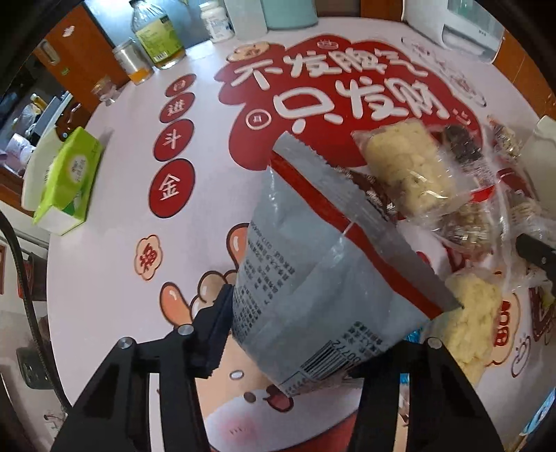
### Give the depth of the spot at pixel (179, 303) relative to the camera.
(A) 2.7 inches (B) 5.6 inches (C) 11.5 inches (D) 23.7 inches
B

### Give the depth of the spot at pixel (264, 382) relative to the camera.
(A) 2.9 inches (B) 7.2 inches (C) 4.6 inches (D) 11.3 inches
C

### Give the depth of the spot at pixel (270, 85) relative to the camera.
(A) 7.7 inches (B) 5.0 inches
A

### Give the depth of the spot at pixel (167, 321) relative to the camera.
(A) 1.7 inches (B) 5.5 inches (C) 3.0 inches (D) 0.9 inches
B

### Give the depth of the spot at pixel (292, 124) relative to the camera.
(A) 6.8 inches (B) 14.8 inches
A

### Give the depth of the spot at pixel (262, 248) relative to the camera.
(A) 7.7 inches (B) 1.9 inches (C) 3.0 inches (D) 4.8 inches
C

